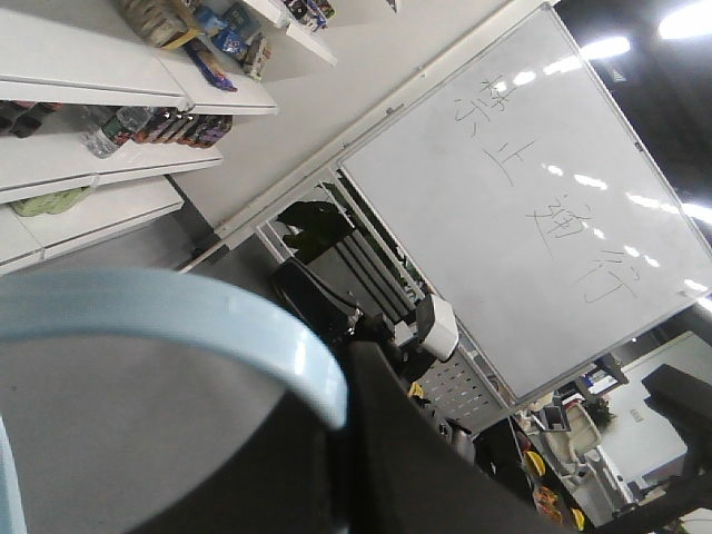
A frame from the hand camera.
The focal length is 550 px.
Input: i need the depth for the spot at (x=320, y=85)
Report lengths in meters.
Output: 2.27 meters.
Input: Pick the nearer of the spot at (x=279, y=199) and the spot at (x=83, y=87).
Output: The spot at (x=83, y=87).
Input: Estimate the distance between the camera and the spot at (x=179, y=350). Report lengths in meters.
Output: 1.94 meters.
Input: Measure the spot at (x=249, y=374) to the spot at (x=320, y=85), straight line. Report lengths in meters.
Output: 1.22 meters.
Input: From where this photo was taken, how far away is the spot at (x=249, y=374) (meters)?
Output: 2.25 meters.
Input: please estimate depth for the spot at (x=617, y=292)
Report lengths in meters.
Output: 2.00 meters.
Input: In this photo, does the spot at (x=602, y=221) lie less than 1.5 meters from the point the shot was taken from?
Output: No.
